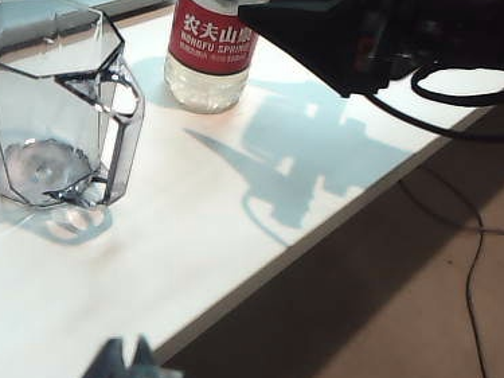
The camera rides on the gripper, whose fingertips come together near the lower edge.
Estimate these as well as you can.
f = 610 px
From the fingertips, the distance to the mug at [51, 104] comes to 22.0 centimeters.
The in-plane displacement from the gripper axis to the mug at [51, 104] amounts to 6.0 centimeters to the left and 6.1 centimeters down.
